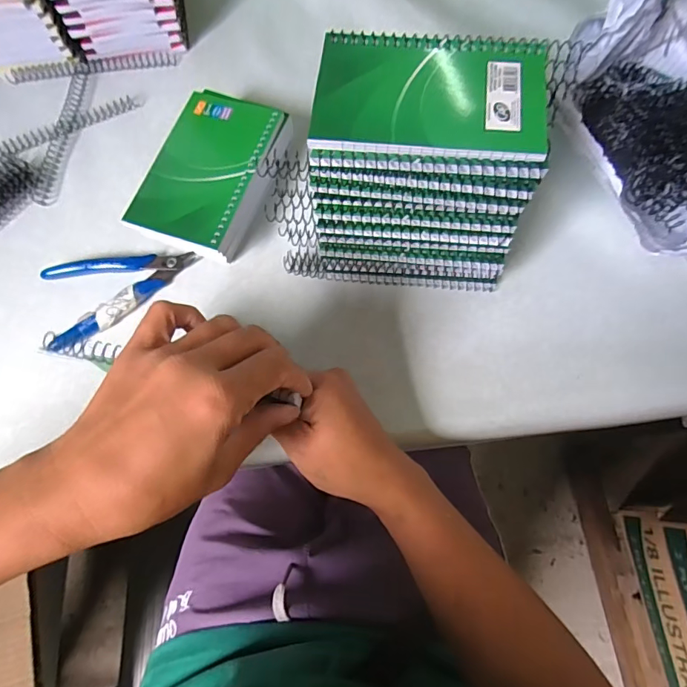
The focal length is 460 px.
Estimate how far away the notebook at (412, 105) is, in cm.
26.6
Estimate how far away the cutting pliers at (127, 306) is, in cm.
36.7
